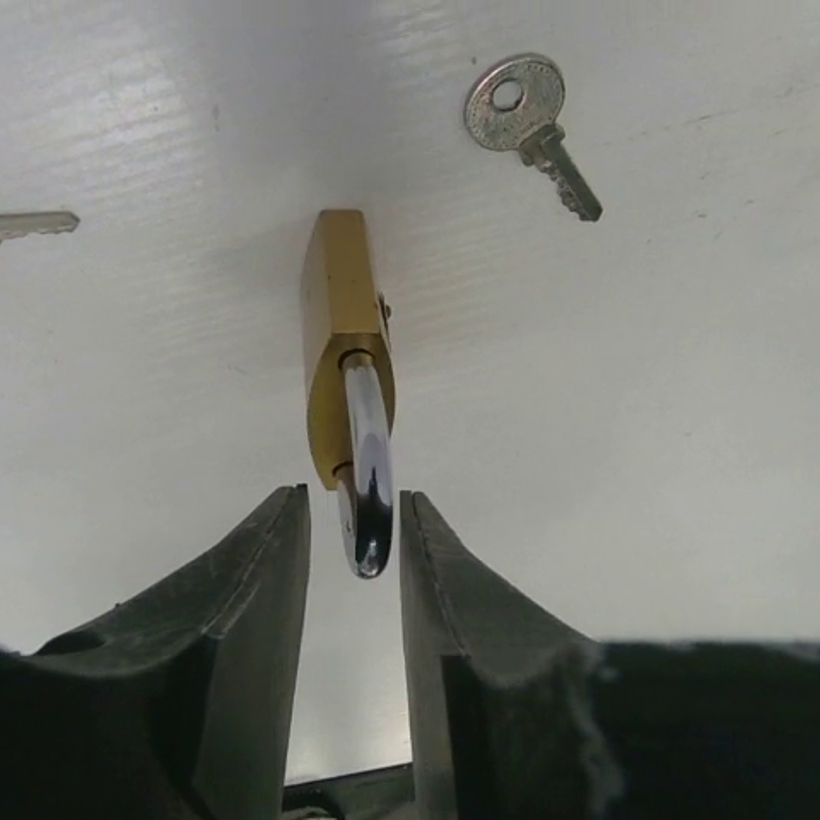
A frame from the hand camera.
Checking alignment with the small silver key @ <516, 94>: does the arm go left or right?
Easy: right.
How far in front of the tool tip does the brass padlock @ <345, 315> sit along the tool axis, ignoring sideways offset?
Roughly 2 cm ahead of the tips.
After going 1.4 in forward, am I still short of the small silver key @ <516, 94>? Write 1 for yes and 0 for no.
1
